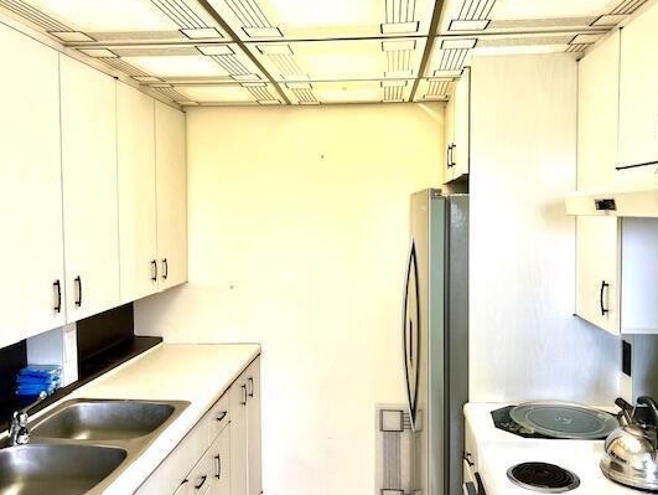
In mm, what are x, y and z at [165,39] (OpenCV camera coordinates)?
(-598, -761, 2004)

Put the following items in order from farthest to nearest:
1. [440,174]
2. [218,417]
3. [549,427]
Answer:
[440,174], [218,417], [549,427]

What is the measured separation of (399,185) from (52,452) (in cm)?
215

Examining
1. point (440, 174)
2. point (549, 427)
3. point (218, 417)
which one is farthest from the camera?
point (440, 174)

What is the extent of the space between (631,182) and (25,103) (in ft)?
6.31

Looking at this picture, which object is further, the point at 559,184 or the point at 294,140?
the point at 294,140

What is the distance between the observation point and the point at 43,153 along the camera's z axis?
1910mm

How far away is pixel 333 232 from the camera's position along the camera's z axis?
3230 mm

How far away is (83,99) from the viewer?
2.16 meters

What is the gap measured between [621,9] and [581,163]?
0.63 m

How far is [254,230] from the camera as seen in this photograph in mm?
3272

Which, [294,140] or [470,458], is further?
[294,140]

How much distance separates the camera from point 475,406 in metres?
2.28

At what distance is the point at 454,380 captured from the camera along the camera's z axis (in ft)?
7.60

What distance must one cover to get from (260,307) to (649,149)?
2260 mm

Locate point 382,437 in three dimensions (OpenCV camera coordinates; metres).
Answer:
(0.31, 1.12, 3.24)

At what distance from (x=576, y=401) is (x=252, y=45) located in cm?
195

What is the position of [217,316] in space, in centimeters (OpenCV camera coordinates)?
(-67, 42, 330)

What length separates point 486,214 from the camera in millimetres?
2282

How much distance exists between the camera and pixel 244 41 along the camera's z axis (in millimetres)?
2027

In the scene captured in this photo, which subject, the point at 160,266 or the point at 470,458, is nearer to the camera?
the point at 470,458

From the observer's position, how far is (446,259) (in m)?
2.30

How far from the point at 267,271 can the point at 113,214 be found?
108 centimetres
